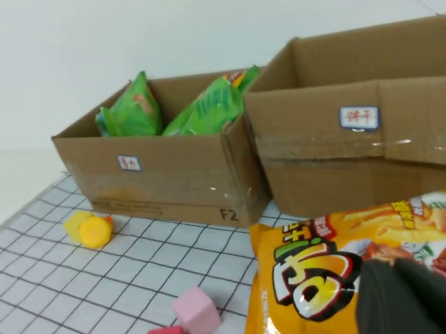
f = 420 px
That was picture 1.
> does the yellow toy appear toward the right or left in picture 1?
left
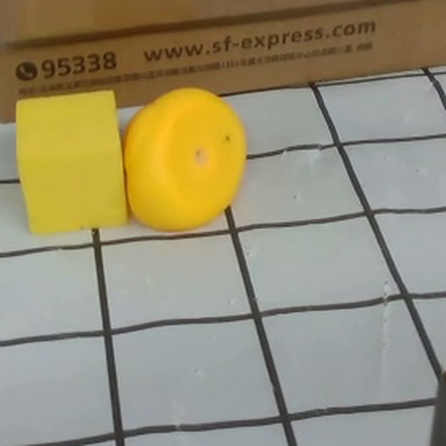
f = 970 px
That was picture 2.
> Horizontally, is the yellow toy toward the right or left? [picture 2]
left
